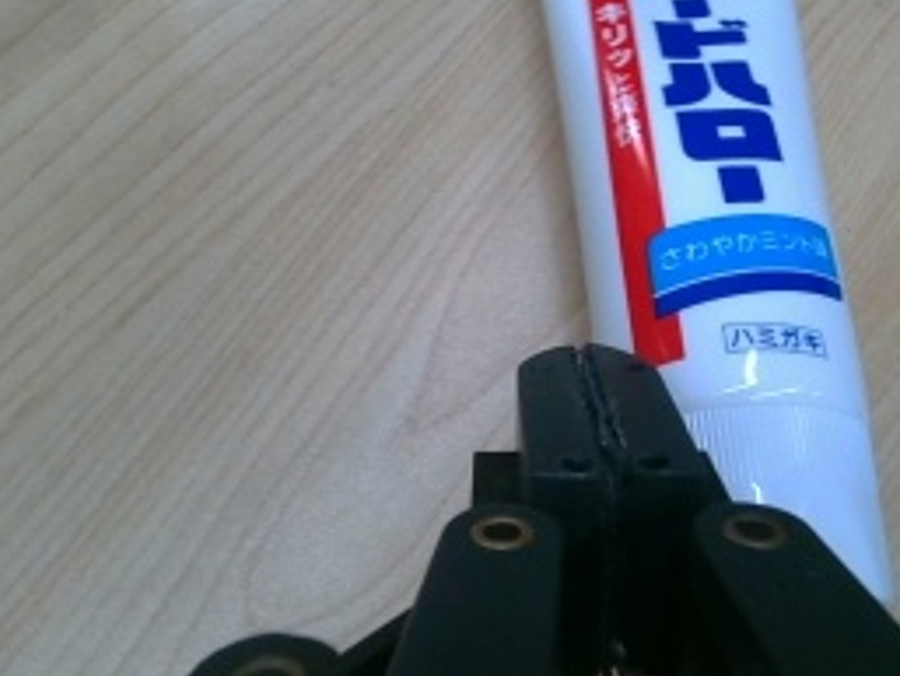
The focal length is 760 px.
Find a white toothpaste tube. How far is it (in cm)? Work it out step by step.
Position in the image: (712, 211)
Endpoints: (590, 294), (836, 254)
Size in pixels = sqrt((836 - 590)**2 + (294 - 254)**2) = 249 px
Physical size ~ 3.9 cm
Depth = focal length * physical size / size in pixels = 760 * 3.9 / 249 = 11.9 cm
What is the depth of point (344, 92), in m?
0.158
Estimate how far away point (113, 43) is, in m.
0.160
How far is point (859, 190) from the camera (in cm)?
15.6
